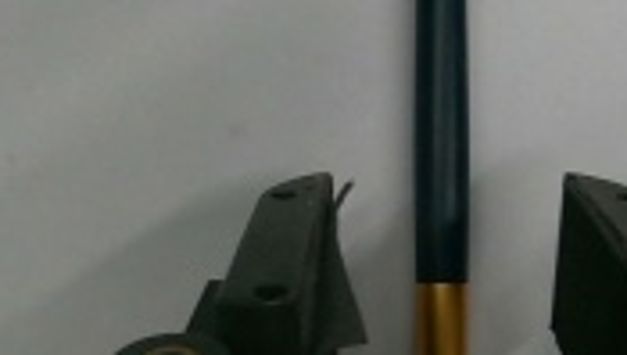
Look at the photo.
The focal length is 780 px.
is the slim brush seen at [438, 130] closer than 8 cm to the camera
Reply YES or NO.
NO
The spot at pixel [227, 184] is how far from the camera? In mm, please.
I'd say 114 mm.
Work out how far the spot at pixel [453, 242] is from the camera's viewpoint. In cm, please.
The camera is 11.2 cm from the spot at pixel [453, 242].
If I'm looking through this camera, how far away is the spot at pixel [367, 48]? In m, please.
It's about 0.116 m away.
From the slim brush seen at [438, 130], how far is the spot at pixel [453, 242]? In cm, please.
Straight line: 1.6 cm.
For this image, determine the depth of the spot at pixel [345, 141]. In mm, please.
I'd say 115 mm.
